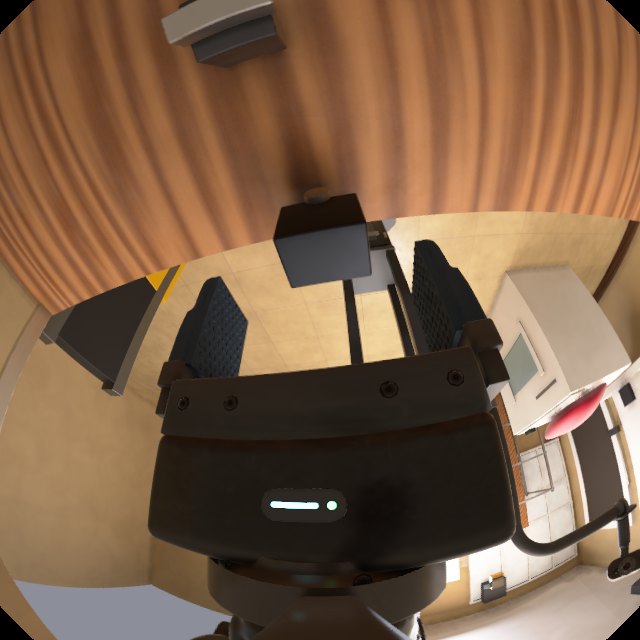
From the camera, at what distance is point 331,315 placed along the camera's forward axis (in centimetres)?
162.1

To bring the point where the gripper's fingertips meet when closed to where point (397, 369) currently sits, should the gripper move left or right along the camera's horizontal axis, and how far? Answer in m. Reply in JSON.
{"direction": "right", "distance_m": 0.020}

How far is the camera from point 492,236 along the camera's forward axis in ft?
3.740

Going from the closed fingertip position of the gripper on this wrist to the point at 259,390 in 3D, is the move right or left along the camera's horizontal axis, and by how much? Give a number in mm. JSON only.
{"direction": "left", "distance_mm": 17}

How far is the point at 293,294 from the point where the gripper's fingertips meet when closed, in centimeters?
136.2

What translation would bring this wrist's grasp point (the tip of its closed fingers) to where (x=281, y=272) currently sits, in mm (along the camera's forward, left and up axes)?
(1222, 205, 235)

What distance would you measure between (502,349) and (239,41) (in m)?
1.934

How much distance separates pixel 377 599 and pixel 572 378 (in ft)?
4.754

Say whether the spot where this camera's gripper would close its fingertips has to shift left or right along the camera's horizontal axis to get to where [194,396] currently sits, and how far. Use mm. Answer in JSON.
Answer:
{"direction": "left", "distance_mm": 39}

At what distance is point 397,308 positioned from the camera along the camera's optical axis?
29.10 inches

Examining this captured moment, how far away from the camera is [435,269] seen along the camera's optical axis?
0.094 metres

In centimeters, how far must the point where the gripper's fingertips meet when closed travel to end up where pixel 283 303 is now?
142.2

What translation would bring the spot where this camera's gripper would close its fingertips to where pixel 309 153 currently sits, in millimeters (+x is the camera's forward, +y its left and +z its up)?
(48, 9, 116)

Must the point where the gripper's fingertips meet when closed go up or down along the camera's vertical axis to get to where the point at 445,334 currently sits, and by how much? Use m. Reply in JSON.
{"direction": "down", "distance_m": 0.023}

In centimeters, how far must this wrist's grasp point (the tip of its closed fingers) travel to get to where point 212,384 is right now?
7.6

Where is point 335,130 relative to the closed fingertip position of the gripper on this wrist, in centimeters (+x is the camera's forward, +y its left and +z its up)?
(3.3, -1.2, 12.9)

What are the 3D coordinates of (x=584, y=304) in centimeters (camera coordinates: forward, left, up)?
(100.2, -164.3, 9.6)

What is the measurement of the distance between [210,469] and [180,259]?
258mm

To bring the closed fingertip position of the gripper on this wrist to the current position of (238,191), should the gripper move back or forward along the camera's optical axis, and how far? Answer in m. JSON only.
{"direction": "forward", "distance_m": 0.071}

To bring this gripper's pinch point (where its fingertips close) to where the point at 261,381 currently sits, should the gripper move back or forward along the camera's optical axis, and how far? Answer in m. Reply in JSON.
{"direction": "back", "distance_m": 0.060}
